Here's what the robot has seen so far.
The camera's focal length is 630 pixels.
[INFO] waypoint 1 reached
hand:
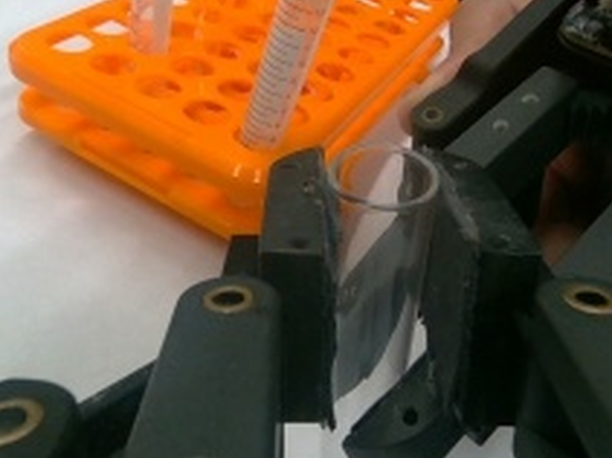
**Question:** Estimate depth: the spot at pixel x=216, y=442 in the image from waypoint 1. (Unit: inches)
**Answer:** 2.1 in.

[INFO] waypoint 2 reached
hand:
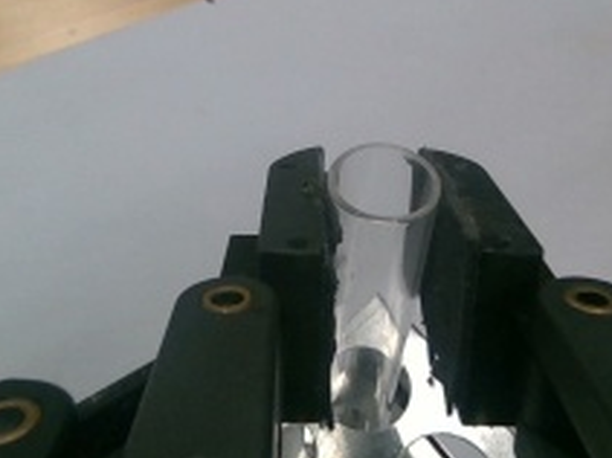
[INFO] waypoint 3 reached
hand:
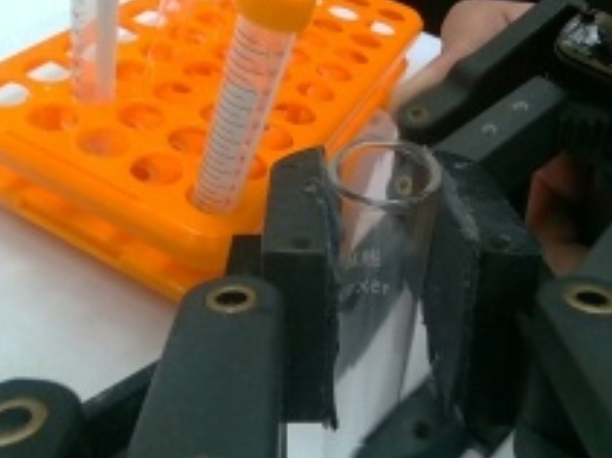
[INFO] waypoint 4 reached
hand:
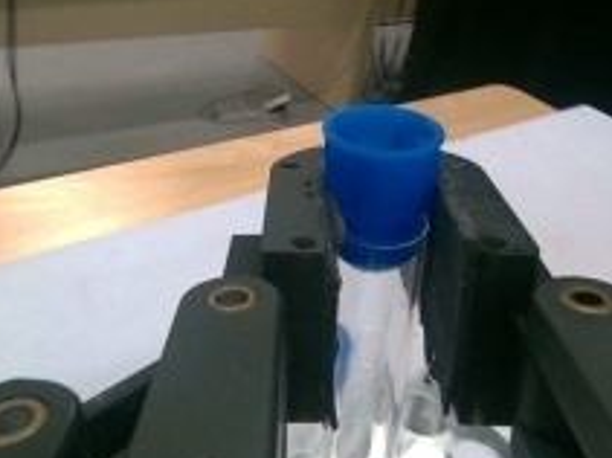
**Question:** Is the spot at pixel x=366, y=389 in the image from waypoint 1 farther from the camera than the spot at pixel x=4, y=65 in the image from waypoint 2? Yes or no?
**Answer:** No.

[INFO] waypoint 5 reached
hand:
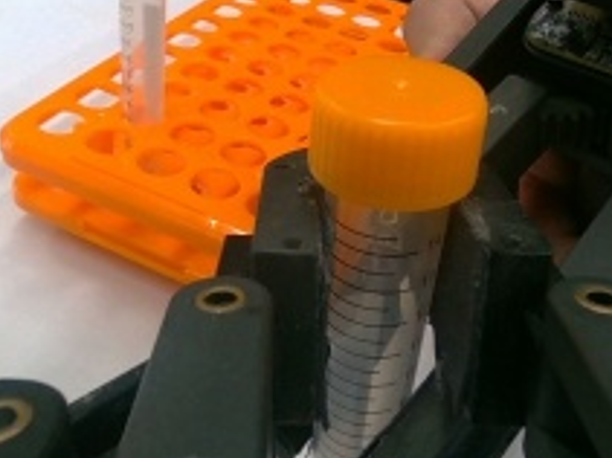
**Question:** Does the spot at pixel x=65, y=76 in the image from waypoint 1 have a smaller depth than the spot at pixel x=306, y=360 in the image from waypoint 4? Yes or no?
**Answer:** No.

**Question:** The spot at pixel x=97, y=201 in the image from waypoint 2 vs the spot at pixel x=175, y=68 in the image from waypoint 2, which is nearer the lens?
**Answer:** The spot at pixel x=97, y=201 in the image from waypoint 2.

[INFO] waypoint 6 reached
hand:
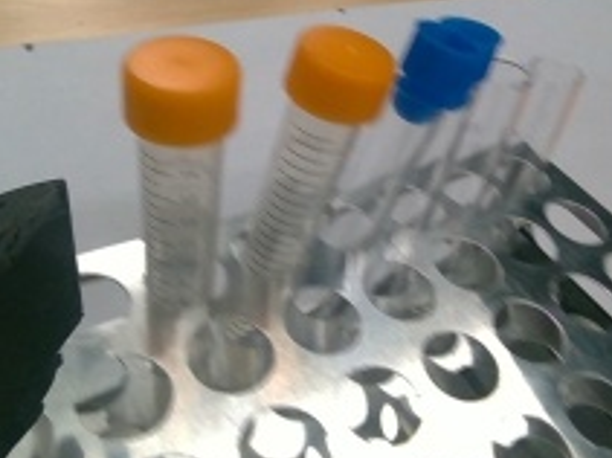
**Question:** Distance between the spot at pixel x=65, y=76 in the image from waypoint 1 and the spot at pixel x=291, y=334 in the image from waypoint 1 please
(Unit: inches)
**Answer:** 7.3 in.

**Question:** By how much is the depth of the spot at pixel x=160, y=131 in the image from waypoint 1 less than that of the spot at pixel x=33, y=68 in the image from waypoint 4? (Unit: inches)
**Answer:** 73.0 in.

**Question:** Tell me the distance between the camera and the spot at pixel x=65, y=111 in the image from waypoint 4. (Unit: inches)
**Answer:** 73.2 in.

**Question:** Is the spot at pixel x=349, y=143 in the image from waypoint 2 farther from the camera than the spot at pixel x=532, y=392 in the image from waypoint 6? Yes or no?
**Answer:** Yes.

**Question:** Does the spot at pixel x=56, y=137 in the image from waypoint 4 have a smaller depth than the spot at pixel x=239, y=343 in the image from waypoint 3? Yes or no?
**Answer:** No.

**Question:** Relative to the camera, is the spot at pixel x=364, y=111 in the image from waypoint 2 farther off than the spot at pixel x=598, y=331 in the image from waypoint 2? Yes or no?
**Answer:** Yes.

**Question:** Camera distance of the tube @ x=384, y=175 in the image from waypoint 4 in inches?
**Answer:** 3.7 in.

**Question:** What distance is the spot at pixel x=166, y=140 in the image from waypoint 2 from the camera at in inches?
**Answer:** 10.3 in.

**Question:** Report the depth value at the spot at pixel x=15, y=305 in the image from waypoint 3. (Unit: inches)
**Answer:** 8.8 in.

